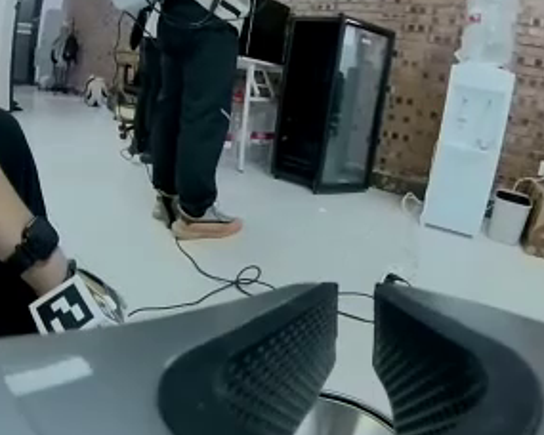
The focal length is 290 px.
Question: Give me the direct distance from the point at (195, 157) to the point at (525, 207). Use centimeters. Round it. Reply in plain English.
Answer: The distance separating the point at (195, 157) and the point at (525, 207) is roughly 148 cm.

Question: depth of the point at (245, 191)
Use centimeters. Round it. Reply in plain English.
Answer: Along the camera's viewing axis, the point at (245, 191) is 168 cm out.

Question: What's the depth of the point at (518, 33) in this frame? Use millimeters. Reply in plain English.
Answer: The point at (518, 33) is at a depth of 969 mm.

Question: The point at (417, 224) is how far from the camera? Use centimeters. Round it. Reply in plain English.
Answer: The range from the camera to the point at (417, 224) is 138 cm.

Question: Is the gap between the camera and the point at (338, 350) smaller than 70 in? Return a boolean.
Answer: True

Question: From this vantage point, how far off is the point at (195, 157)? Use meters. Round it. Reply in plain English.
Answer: The z-distance from the camera to the point at (195, 157) is 1.06 m.

